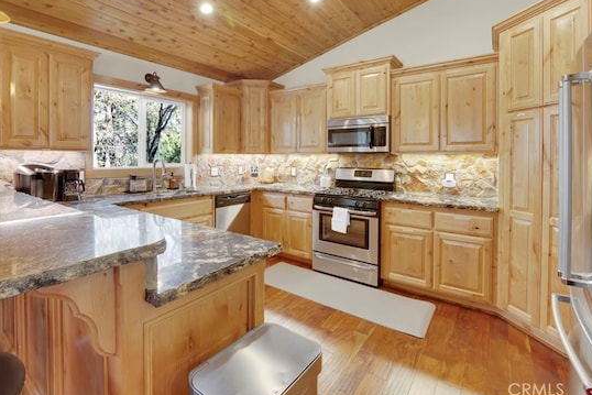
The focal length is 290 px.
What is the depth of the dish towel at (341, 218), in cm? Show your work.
Edge pixels: (340, 207), (340, 233)
Physical span ≈ 29.1 cm
Span in pixels = 233 - 207 = 26 px
Distance = focal length * physical span / span in pixels = 290 * 29.1 / 26 = 324.6 cm
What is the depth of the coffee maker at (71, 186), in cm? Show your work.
Edge pixels: (73, 169), (73, 201)
Physical span ≈ 30.0 cm
Span in pixels = 201 - 169 = 32 px
Distance = focal length * physical span / span in pixels = 290 * 30.0 / 32 = 271.9 cm
